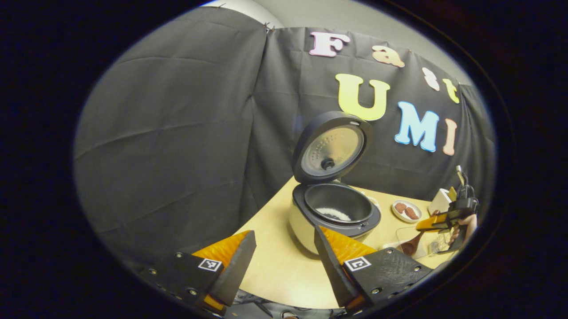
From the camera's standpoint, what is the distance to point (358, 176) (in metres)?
0.812

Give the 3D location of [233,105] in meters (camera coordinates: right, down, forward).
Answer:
(-0.304, -0.387, 0.741)

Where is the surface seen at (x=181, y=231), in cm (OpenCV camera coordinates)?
(-58.5, 44.4, 55.5)

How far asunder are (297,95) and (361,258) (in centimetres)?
92.9

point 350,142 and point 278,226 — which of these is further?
point 278,226

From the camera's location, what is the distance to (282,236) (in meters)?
0.412

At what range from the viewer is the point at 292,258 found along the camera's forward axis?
0.320 meters

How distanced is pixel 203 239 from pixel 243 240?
89.6 cm

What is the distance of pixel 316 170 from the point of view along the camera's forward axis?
1.478ft

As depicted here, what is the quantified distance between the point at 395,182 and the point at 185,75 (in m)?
1.403

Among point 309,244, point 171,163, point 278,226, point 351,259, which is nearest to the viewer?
point 351,259

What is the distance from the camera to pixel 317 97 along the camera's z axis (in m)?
0.772

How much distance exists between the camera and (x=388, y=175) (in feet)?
2.414

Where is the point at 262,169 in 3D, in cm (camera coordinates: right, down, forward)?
(-15.3, 5.7, 100.1)

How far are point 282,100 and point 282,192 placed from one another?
63.2 centimetres

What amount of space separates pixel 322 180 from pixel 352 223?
0.697 ft

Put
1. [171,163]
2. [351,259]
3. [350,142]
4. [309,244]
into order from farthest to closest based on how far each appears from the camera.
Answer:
[171,163]
[350,142]
[309,244]
[351,259]

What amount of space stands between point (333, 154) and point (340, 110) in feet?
1.610

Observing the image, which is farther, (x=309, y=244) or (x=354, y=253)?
(x=309, y=244)

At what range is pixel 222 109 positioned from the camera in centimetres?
68.7

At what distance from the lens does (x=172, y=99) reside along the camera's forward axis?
0.425 m

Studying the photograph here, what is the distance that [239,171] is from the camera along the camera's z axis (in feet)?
2.962

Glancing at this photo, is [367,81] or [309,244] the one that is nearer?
[309,244]
